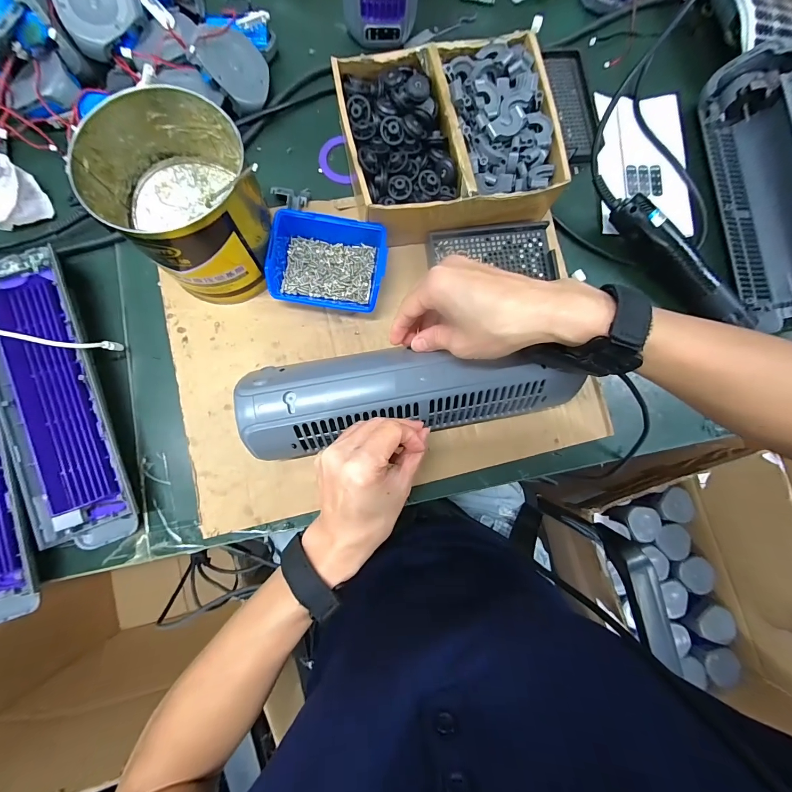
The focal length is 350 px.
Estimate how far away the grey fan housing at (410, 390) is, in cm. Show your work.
Endpoints: (236, 428), (582, 374)
Real size ≈ 30.6 cm
Apparent size = √((582 - 236)² + (428 - 374)²) = 350 px
Distance = focal length · real size / apparent size = 350 · 30.6 / 350 = 30.6 cm
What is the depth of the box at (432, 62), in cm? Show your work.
Endpoints: (347, 161), (561, 125)
Real size ≈ 22.5 cm
Apparent size = √((561 - 347)² + (161 - 125)²) = 217 px
Distance = focal length · real size / apparent size = 350 · 22.5 / 217 = 36.3 cm
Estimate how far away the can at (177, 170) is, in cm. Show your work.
Endpoints: (72, 134), (264, 286)
Real size ≈ 21.5 cm
Apparent size = √((264 - 72)² + (286 - 134)²) = 245 px
Distance = focal length · real size / apparent size = 350 · 21.5 / 245 = 30.7 cm
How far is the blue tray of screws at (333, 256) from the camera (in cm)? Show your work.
Endpoints: (267, 252), (386, 271)
Real size ≈ 12.1 cm
Apparent size = √((386 - 267)² + (271 - 252)²) = 121 px
Distance = focal length · real size / apparent size = 350 · 12.1 / 121 = 35.0 cm
